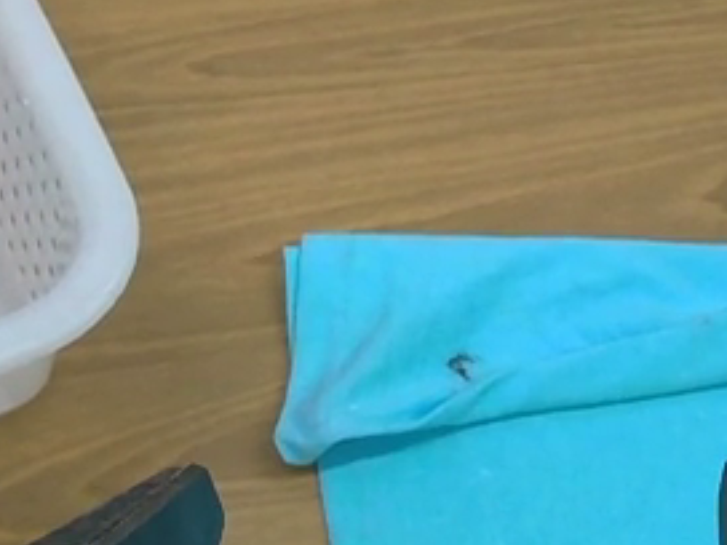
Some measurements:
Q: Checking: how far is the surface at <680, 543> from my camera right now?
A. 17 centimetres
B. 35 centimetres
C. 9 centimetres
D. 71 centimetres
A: B.
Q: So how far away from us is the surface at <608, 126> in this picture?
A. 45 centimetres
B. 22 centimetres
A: A.
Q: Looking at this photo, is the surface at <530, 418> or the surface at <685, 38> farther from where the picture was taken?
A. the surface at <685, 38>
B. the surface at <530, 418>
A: A.
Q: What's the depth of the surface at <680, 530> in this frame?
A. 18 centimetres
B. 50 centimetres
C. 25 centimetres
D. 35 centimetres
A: D.
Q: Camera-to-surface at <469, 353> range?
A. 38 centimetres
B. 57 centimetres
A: A.
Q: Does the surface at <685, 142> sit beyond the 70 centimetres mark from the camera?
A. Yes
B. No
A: B.
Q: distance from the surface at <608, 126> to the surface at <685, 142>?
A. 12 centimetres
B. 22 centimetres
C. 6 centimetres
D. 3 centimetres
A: D.
